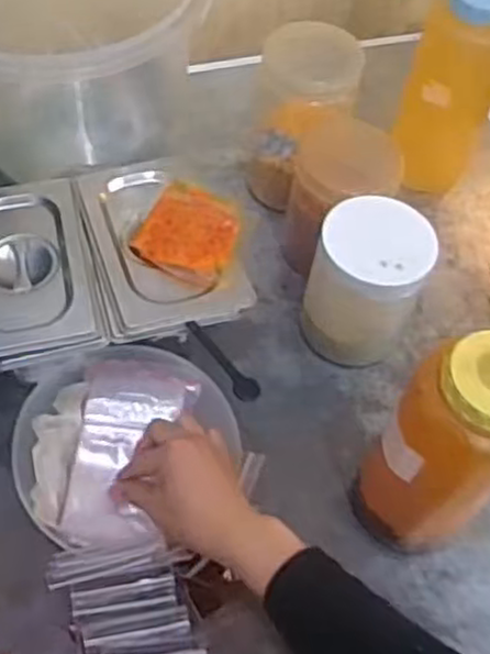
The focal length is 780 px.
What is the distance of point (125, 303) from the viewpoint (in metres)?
0.617

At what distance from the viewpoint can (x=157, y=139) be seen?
0.758 metres

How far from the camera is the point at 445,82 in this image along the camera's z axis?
72.8 centimetres

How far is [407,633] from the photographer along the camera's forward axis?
1.540 feet

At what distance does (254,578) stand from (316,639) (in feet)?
0.161

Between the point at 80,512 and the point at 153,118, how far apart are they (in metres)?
0.386

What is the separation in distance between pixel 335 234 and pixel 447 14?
233mm

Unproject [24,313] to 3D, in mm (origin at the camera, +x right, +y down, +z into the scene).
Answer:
(-175, -11, 600)

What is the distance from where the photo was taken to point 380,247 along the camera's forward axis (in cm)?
62.6

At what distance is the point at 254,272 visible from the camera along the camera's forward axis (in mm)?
768

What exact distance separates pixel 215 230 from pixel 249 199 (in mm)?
170

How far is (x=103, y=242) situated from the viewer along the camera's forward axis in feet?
2.123

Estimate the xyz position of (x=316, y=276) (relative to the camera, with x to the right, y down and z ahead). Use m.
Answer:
(0.059, -0.045, 0.675)

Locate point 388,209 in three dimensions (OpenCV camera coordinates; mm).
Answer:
(113, -97, 639)

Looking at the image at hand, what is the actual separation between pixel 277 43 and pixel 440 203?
24.0cm

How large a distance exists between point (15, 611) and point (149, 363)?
20.8 centimetres

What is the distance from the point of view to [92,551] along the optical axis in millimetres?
549

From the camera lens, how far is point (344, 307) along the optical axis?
672 mm
